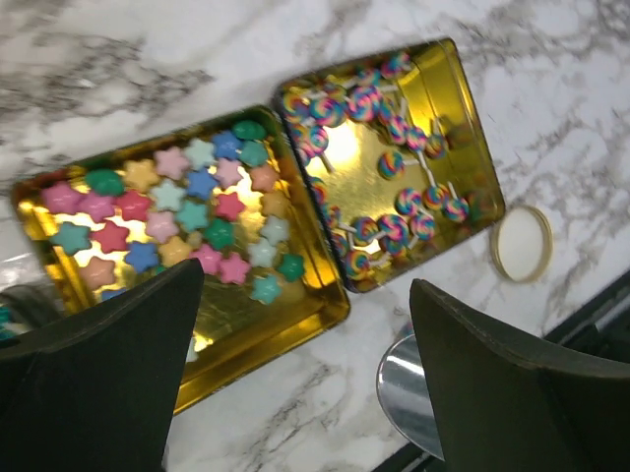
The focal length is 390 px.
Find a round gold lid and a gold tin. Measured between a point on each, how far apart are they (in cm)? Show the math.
Round gold lid: pixel (522, 243), depth ≈ 42.8 cm
Gold tin: pixel (241, 333), depth ≈ 30.7 cm
Gap in the image plane ≈ 29.8 cm
Depth gap = 42.8 - 30.7 = 12.1 cm
Distance = √(gap in the image plane² + depth gap²) = √(29.8² + 12.1²) = 32.2 cm
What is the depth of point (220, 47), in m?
0.30
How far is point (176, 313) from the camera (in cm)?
13.0
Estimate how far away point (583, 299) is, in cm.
46.8
